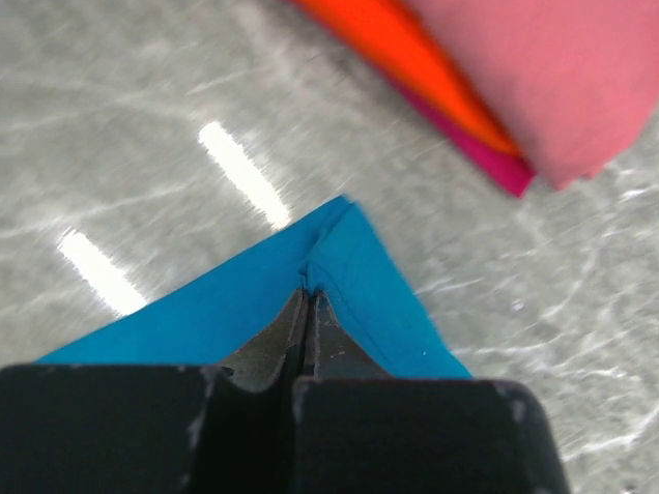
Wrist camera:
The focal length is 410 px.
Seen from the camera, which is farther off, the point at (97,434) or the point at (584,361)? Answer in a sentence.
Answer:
The point at (584,361) is the farther one.
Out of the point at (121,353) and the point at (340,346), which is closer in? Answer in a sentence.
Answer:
I'd say the point at (340,346).
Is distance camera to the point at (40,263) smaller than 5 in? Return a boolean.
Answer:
false
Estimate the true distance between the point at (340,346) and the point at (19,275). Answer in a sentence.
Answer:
It comes to 8.0 in.
